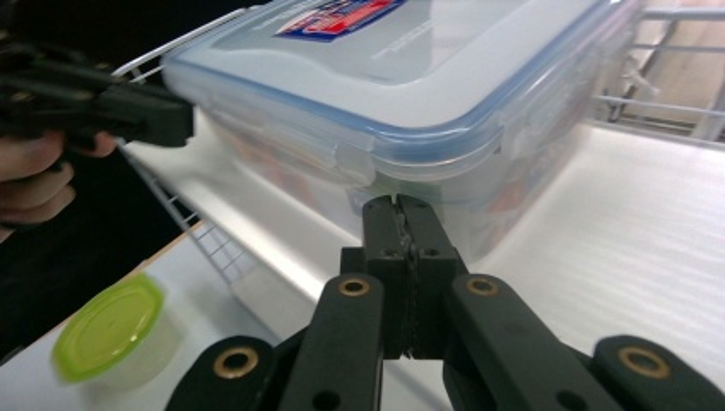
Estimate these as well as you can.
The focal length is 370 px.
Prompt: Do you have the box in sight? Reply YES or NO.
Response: YES

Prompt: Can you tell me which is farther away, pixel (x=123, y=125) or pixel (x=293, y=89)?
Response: Pixel (x=123, y=125), I'd say.

